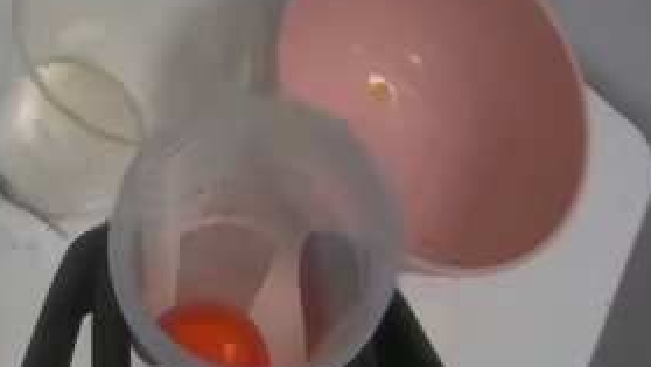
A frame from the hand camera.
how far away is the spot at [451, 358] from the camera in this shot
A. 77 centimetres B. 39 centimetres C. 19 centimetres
B
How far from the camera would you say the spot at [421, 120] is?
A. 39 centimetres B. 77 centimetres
A
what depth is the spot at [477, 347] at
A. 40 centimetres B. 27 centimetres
A
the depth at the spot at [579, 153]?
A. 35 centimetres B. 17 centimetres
A
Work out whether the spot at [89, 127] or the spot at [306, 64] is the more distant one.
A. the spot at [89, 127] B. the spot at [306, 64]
B
